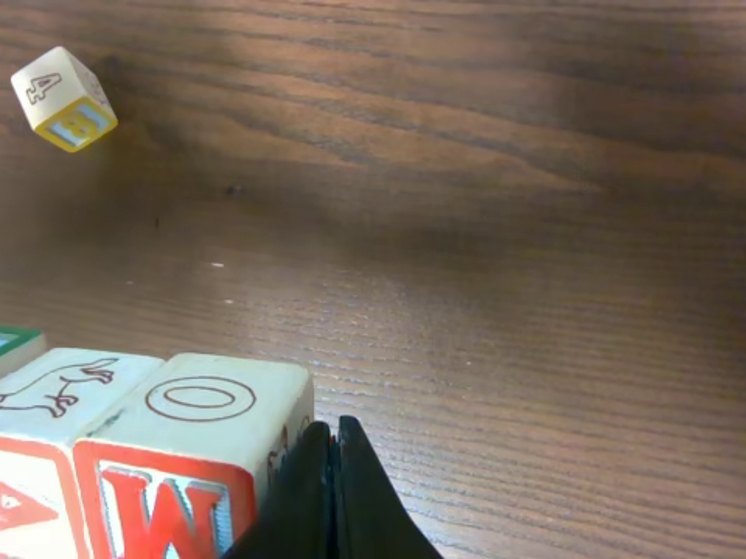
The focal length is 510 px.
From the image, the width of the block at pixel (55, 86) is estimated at 0.039 m.
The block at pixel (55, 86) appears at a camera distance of 0.223 m.
